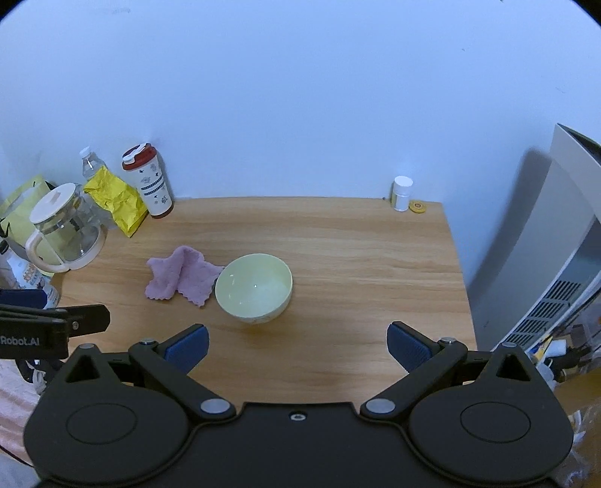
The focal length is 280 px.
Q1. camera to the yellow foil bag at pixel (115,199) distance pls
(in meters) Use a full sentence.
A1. Along the camera's viewing axis, the yellow foil bag at pixel (115,199) is 0.551 m out.

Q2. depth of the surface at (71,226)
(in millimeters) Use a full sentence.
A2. The surface at (71,226) appears at a camera distance of 493 mm.

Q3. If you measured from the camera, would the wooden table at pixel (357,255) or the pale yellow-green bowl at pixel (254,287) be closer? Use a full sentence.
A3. Of the wooden table at pixel (357,255) and the pale yellow-green bowl at pixel (254,287), nearest the camera position is the pale yellow-green bowl.

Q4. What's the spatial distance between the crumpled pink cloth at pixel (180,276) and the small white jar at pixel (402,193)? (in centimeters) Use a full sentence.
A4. The distance separating the crumpled pink cloth at pixel (180,276) and the small white jar at pixel (402,193) is roughly 45.7 cm.

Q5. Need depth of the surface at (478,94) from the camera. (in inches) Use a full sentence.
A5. Looking through the camera, the surface at (478,94) is about 14.2 in away.

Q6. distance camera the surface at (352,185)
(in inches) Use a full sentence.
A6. The surface at (352,185) has a depth from the camera of 22.9 in.

